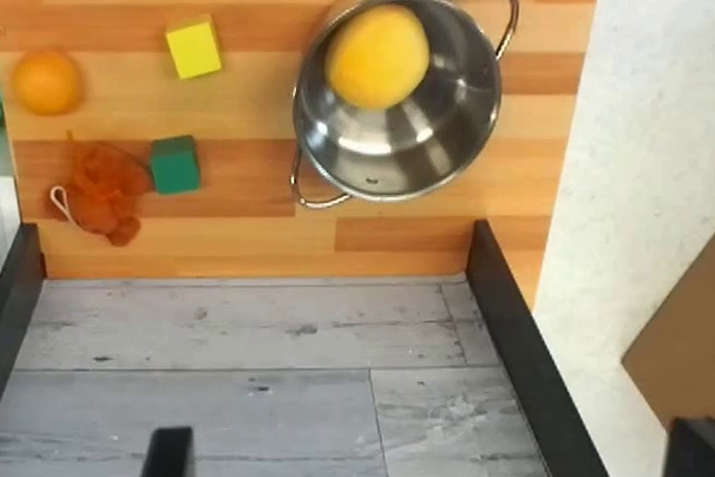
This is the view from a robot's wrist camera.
The real width of the yellow plush toy is roughly 6.8 cm.
From where the picture was taken, the silver pot is about 58.8 cm away.
Along the camera's viewing axis, the yellow block is 54.5 cm out.
The camera's distance to the yellow plush toy comes out to 54.3 cm.
